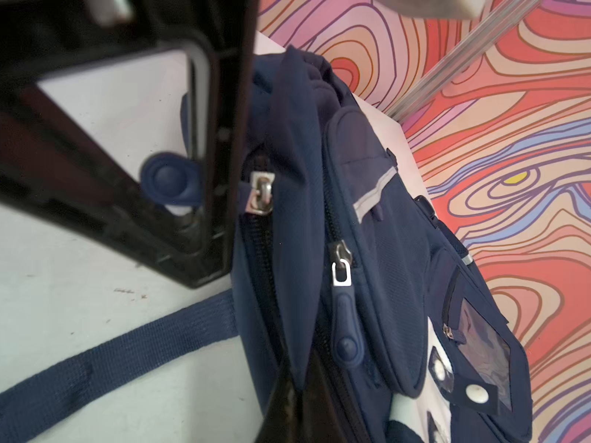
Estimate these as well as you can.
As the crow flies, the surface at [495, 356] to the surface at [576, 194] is 285 mm.
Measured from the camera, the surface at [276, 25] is 447 mm away.
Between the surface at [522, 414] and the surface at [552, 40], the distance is 540 mm.
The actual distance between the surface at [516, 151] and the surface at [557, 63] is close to 141 mm.
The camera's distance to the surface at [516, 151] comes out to 420 mm.
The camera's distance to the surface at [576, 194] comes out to 354 mm.
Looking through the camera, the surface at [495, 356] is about 260 mm away.
